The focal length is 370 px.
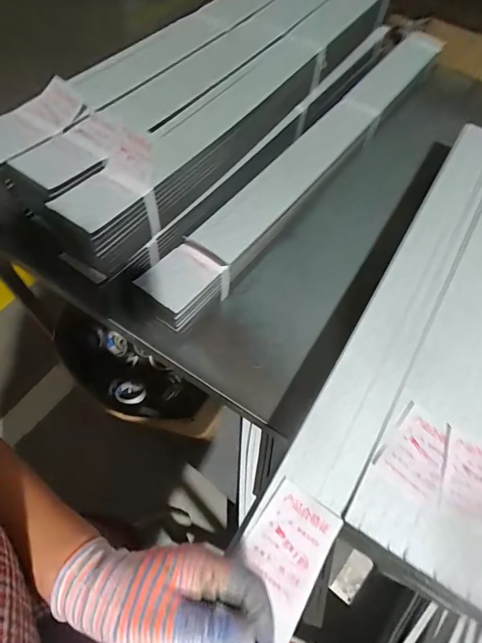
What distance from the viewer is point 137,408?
1.113 metres

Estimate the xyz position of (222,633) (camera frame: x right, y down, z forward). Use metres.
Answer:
(-0.011, 0.194, 0.233)

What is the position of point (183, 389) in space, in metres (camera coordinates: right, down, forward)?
(-0.171, 0.203, 1.122)

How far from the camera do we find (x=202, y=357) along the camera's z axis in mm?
587

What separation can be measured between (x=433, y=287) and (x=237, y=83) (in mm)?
494

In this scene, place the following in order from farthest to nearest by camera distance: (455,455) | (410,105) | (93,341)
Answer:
1. (93,341)
2. (410,105)
3. (455,455)

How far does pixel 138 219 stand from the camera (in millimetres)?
531

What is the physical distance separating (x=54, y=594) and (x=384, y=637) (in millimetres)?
1158

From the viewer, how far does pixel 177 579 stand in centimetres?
25.2

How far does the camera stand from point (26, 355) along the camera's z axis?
4.301ft

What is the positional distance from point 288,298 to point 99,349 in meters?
0.797

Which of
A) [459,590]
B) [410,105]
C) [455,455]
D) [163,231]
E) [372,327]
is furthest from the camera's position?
[410,105]

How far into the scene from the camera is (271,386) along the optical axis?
0.578 metres

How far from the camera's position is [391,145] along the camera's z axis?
87.0 cm

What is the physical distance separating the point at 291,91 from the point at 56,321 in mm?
921

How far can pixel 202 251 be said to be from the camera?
1.954 feet

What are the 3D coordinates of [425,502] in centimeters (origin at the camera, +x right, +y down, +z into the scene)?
(20.8, 20.4, 42.2)

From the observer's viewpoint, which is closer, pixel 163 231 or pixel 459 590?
pixel 459 590

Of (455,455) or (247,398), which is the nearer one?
(455,455)

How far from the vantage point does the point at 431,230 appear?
638mm

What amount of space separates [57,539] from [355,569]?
3.491ft

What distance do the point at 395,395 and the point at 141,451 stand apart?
0.980 metres

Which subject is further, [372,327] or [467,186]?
[467,186]
